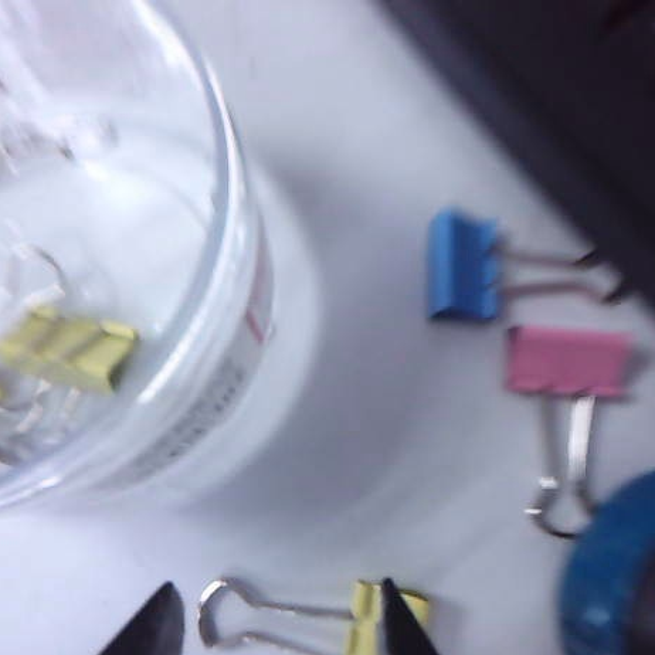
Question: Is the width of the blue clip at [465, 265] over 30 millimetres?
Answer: No.

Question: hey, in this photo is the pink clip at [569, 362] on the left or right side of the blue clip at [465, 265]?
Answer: Right.

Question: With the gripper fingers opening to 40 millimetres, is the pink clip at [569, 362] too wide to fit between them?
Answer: No.

